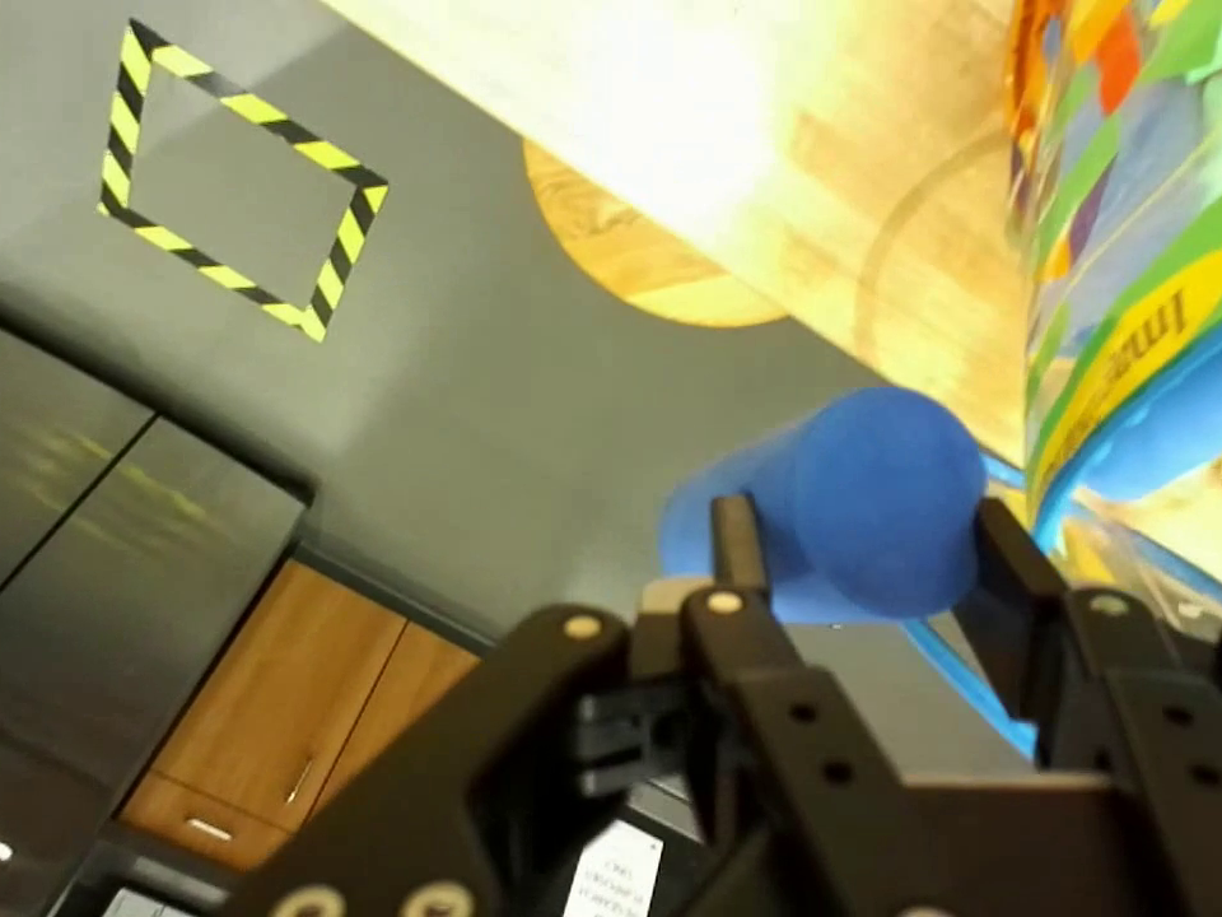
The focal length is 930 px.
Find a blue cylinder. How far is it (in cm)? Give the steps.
Position in the image: (885, 498)
Edges: (816, 624), (829, 403)
Span in the image = sqrt((829 - 816)**2 + (624 - 403)**2) = 221 px
True span ~ 3.8 cm
Depth = focal length * true span / span in the image = 930 * 3.8 / 221 = 16.0 cm
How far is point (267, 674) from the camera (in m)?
2.26
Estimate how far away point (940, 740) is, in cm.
251.3
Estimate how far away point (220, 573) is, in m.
2.13
